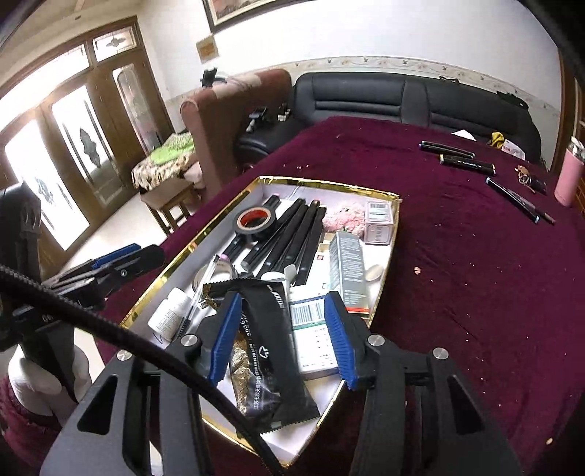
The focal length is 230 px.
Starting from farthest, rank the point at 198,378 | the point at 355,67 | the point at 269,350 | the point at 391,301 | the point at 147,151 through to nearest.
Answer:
the point at 147,151
the point at 355,67
the point at 391,301
the point at 269,350
the point at 198,378

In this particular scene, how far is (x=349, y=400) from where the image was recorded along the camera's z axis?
15.4 centimetres

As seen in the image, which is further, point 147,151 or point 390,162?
point 147,151

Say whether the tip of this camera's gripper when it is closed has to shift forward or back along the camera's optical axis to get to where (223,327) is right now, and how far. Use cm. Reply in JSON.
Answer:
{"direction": "back", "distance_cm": 4.3}

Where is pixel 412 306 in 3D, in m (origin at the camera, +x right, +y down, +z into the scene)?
(0.139, 0.069, 0.202)

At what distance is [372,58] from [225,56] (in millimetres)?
1408

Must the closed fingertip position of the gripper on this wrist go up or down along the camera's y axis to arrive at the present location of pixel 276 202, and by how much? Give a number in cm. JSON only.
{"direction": "up", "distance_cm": 9.9}

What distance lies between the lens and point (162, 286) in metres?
0.258

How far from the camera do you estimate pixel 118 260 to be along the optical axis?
137mm

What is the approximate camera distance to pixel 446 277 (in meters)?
0.211

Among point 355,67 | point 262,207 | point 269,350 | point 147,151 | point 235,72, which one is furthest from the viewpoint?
point 147,151

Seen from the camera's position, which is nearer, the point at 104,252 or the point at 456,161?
the point at 456,161

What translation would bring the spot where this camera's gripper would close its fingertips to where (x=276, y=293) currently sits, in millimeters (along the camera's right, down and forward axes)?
(-6, 10, 66)

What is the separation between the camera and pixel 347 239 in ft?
0.792

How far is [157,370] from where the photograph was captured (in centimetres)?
6.2

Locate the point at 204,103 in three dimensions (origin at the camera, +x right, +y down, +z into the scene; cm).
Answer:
(-43.2, -77.6, 104.6)

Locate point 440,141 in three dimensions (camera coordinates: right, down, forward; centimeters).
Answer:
(42.1, -26.3, 44.4)

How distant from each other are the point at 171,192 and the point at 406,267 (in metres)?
1.262

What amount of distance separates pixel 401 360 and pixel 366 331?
0.072 ft

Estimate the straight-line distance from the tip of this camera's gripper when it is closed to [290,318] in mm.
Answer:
70

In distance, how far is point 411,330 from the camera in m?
0.185

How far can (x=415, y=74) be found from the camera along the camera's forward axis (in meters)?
1.018

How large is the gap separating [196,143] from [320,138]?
1016mm

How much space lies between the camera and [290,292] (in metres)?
0.216

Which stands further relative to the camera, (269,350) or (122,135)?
(122,135)

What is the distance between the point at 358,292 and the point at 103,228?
9.718ft

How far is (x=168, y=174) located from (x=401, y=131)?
1.729 m
